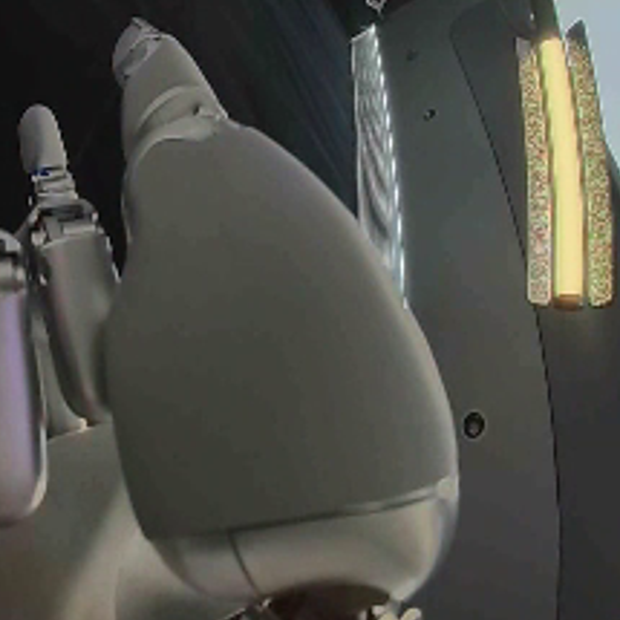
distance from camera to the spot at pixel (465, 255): 2.0 metres
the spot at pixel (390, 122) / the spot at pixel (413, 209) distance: 0.6 metres
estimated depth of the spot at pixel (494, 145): 2.1 metres
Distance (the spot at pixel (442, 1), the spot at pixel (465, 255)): 1.8 metres
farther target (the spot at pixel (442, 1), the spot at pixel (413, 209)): the spot at pixel (442, 1)
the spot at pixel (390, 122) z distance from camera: 2.5 metres
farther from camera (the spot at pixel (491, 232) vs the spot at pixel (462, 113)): the spot at pixel (462, 113)
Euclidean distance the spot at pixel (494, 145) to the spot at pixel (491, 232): 0.4 metres
